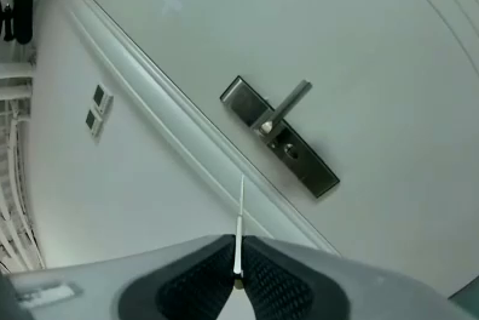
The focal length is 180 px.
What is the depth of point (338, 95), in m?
0.340
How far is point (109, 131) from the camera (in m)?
0.544
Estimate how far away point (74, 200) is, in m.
0.752
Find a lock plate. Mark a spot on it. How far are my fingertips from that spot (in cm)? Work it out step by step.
Where the fingertips would meet: pixel (229, 229), depth ≈ 10.7 cm
Lock plate: pixel (241, 98), depth ≈ 39.3 cm
Ahead = object depth - fingertip depth = 39.3 - 10.7 = 28.6 cm
Right of the fingertips ≈ 0.8 cm
Down from the fingertips ≈ -14.9 cm
Total distance = √(ahead² + right² + down²) = √(28.6² + 0.8² + (-14.9)²) = 32.3 cm
